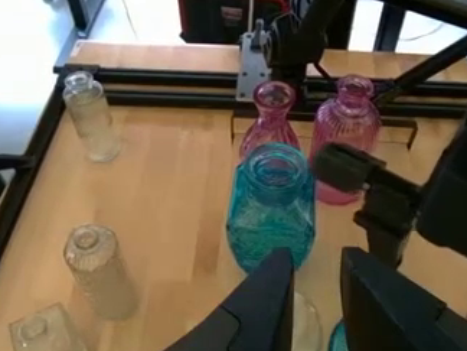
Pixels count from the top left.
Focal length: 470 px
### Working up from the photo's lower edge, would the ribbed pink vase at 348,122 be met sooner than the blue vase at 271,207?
no

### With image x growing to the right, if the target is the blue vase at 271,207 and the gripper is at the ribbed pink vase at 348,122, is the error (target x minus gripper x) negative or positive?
negative

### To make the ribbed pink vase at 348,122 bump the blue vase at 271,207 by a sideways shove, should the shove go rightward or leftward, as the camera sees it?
leftward

